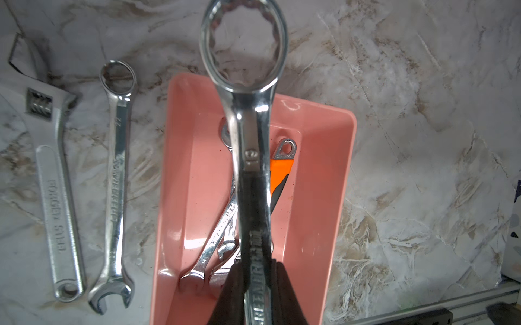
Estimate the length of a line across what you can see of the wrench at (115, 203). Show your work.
True size ≈ 23.6 cm
Edge pixels: (111, 294), (123, 61)
Apparent size = √((123 − 111)² + (294 − 61)²) = 233 px
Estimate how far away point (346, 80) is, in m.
0.247
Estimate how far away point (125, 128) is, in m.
0.189
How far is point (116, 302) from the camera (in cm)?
21.2
